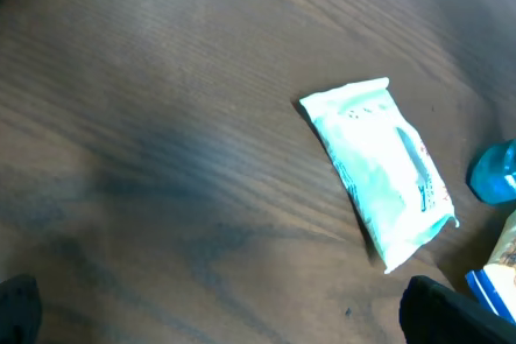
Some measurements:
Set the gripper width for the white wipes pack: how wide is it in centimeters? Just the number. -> 5.8
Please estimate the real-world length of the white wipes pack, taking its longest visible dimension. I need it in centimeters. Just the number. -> 11.5
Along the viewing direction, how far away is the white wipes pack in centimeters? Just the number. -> 23.8
